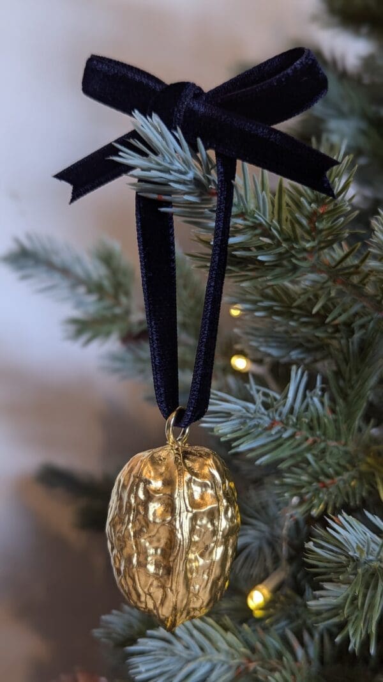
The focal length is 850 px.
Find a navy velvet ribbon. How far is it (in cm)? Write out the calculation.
Pixel: (230, 140)
Endpoints: (161, 413), (230, 80)
Size in pixels = √((230 - 161)² + (413 - 80)²) = 340 px
Actual size ≈ 7.8 cm
Distance = focal length · actual size / size in pixels = 850 · 7.8 / 340 = 19.5 cm
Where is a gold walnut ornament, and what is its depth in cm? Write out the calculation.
Pixel: (173, 528)
Endpoints: (170, 629), (175, 410)
Size in pixels = √((175 - 170)² + (629 - 410)²) = 219 px
Actual size ≈ 5.1 cm
Distance = focal length · actual size / size in pixels = 850 · 5.1 / 219 = 19.8 cm
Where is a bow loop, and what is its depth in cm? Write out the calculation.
Pixel: (274, 87)
Endpoints: (209, 101), (324, 73)
Size in pixels = √((324 - 209)² + (101 - 73)²) = 118 px
Actual size ≈ 2.7 cm
Distance = focal length · actual size / size in pixels = 850 · 2.7 / 118 = 19.4 cm
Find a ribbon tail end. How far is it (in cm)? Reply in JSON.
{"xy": [323, 179], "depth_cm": 18.3}
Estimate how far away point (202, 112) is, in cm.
18.8
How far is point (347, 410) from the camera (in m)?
0.217
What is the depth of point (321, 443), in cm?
21.5
